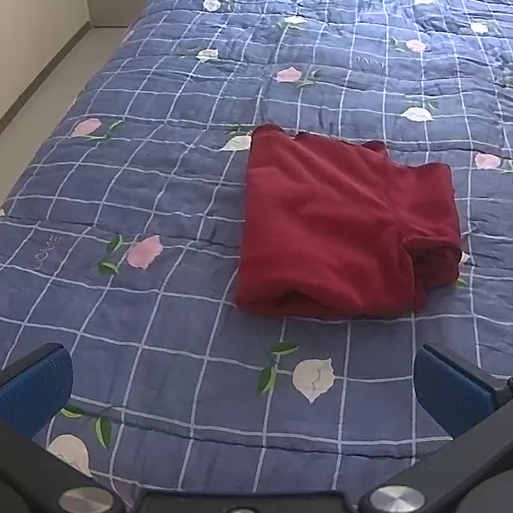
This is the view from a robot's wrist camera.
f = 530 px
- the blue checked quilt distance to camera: 0.614 meters
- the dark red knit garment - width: 0.231 meters
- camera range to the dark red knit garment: 0.574 meters
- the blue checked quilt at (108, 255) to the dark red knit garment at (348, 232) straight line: 0.278 meters
